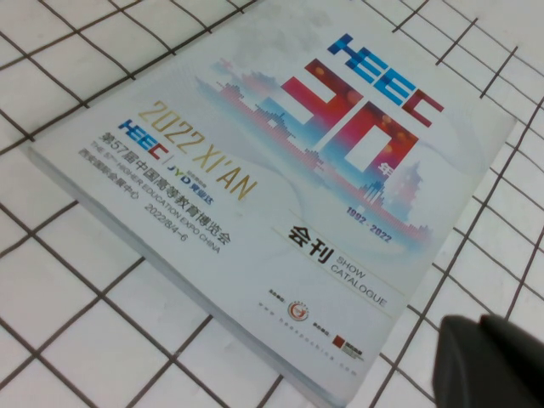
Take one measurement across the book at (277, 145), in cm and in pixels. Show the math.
Real size ≈ 21.3 cm
Edge pixels: (174, 57), (425, 271)
Size in pixels = sqrt((425 - 174)^2 + (271 - 57)^2) = 330 px
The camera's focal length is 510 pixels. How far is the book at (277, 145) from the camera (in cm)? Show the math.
Depth = focal length * real size / size in pixels = 510 * 21.3 / 330 = 32.9 cm
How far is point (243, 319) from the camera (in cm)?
26.7
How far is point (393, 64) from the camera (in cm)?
41.7
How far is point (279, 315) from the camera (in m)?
0.273
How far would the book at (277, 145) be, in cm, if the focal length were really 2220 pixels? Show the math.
Depth = focal length * real size / size in pixels = 2220 * 21.3 / 330 = 143.3 cm
